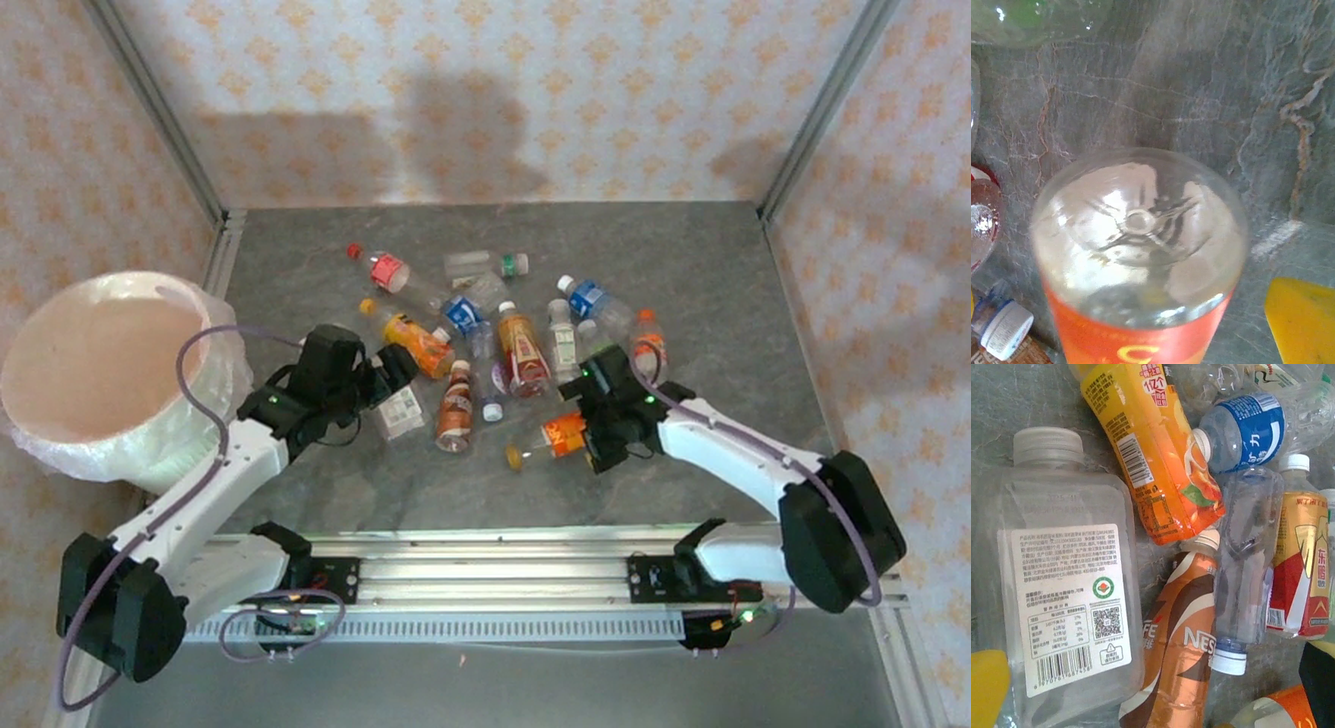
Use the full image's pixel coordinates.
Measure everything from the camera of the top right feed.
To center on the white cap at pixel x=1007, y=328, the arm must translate left.
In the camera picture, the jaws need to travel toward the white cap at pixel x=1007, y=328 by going down.
